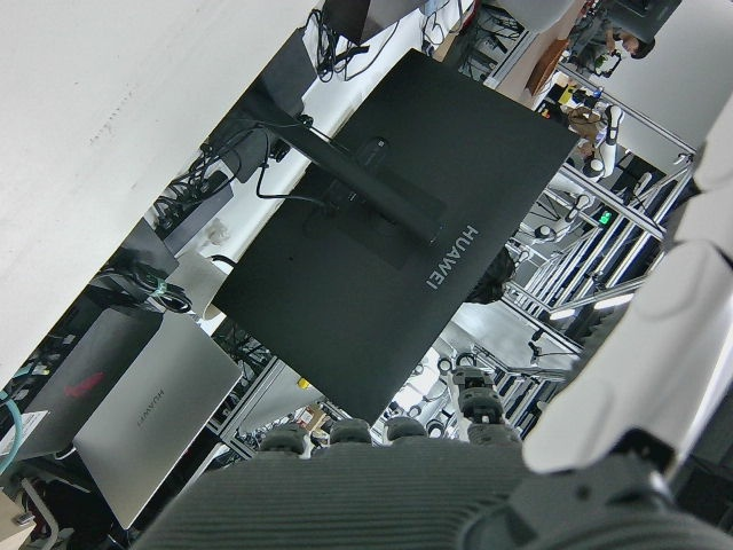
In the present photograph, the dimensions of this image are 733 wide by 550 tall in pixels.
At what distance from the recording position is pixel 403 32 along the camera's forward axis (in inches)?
43.23

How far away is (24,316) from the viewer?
0.516 m

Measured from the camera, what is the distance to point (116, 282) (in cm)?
71.8

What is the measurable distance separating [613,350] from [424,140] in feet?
2.526

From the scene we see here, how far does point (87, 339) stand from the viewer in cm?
69.8

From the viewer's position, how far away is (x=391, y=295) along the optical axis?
0.767m

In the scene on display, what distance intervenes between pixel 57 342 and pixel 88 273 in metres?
0.160

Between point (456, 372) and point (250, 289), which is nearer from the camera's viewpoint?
point (456, 372)

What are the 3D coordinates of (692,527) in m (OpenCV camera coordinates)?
(0.047, 0.036, 0.076)

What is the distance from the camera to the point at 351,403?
0.739 metres

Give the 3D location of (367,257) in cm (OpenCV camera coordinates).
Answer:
(-0.2, -3.2, 78.7)

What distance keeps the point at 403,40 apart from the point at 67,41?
0.872 m

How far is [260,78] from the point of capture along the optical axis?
27.55 inches

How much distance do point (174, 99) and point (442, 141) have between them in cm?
43.1

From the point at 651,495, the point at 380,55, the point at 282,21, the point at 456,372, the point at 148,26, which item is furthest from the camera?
the point at 380,55

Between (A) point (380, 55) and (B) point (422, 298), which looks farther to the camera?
(A) point (380, 55)

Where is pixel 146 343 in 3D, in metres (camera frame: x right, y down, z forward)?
(-0.353, 0.102, 0.844)

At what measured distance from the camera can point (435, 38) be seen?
4.185ft

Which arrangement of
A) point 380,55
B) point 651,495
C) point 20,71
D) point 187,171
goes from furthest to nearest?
point 380,55 → point 187,171 → point 20,71 → point 651,495

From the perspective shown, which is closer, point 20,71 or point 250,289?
point 20,71

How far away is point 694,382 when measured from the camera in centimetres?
8.1

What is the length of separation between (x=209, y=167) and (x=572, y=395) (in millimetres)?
775

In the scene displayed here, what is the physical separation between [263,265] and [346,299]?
143mm
